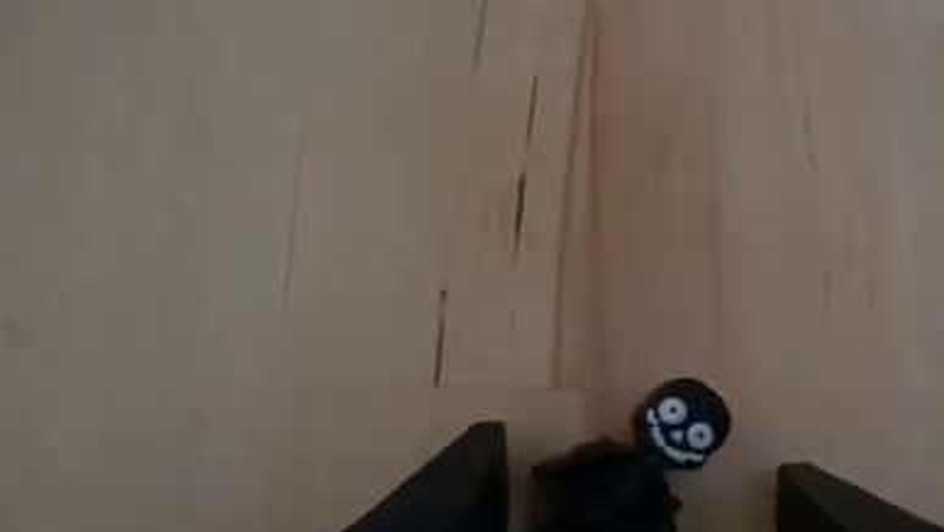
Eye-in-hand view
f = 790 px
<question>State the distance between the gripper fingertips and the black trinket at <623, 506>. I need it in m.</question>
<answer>around 0.015 meters</answer>
